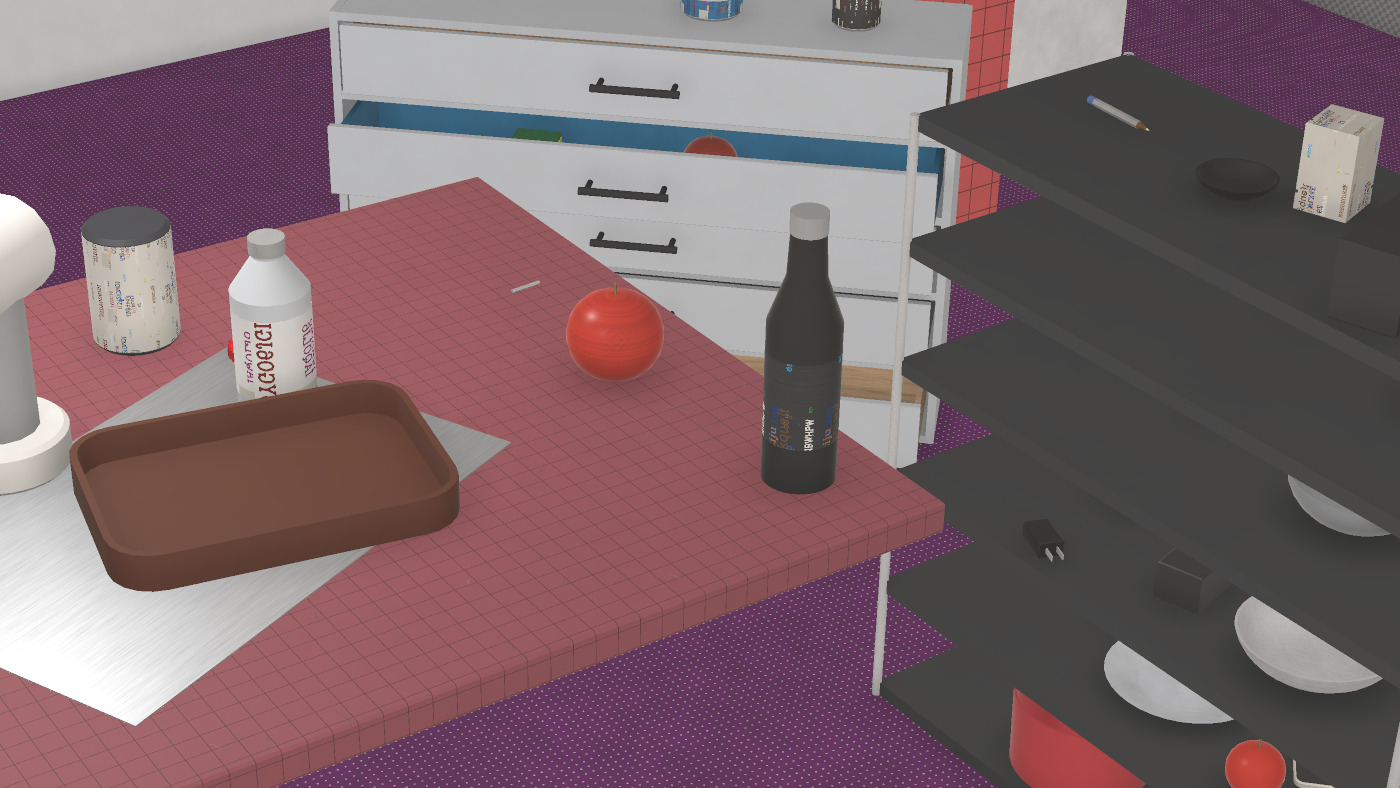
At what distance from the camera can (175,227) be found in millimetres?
4094

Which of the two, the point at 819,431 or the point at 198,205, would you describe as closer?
the point at 819,431

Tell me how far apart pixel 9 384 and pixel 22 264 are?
0.099m

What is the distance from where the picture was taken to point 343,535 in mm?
1833

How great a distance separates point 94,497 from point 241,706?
30.0cm

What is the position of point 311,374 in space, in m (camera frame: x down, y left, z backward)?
(-0.016, 0.318, -2.013)

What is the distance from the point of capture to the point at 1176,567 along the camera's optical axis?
260.3 cm

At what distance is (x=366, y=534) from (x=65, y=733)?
0.290 m

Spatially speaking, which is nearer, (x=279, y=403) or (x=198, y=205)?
(x=279, y=403)

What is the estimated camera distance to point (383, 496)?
1904 mm

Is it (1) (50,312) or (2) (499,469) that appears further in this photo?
(1) (50,312)

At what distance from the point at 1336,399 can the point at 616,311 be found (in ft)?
2.601

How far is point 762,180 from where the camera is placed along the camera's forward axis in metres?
3.267

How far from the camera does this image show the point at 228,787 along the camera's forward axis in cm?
162.0

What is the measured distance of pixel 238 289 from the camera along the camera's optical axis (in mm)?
1967

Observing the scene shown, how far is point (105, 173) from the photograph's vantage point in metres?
4.275

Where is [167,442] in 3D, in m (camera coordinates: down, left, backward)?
(0.039, 0.423, -1.954)

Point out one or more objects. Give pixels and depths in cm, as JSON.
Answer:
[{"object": "can", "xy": [131, 280], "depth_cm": 206.0}, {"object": "tray", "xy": [261, 484], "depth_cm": 191.6}]
